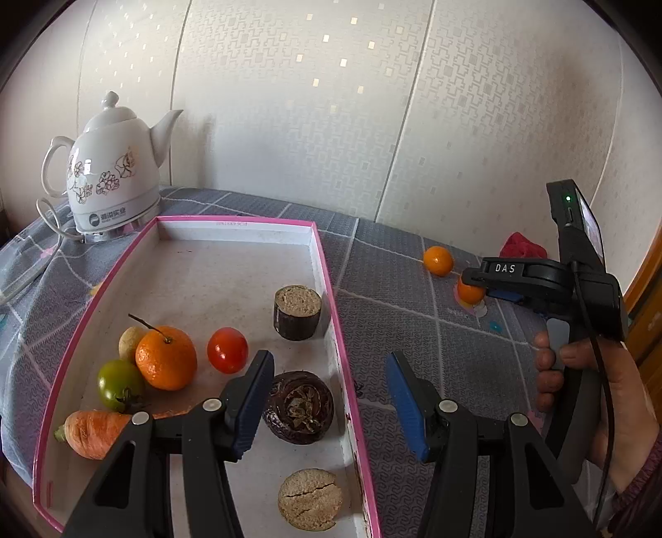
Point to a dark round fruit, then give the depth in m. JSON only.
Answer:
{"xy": [298, 407], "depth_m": 0.124}

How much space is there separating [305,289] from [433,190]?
276 mm

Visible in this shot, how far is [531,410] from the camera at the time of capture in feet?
0.54

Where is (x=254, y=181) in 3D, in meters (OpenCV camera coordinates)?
(-0.122, -0.176, 0.380)

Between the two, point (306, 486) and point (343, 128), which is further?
point (343, 128)

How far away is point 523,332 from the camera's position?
0.813 ft

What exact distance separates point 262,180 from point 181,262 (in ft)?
0.70

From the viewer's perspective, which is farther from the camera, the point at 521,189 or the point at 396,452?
the point at 521,189

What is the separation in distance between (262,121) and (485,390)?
43.8 cm

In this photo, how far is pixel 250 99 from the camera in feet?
0.97

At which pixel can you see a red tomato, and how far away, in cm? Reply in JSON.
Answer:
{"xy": [226, 350], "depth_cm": 14.1}

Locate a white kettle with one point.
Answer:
[113,165]

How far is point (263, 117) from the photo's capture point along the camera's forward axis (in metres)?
0.31

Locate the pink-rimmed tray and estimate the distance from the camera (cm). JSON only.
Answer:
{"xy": [326, 285], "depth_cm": 19.9}

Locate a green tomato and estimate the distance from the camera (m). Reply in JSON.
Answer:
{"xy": [119, 382], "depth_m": 0.100}

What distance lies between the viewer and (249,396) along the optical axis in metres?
0.08

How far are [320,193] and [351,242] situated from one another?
11.8 cm

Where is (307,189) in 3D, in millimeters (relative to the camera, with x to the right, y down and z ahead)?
(-34, -156, 378)

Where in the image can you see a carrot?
(93,433)

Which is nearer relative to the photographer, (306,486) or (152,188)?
(306,486)

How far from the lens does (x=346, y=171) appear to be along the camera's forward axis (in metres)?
0.35

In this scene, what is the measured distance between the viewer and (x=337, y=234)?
1.069ft

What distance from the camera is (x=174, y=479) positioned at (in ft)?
0.30
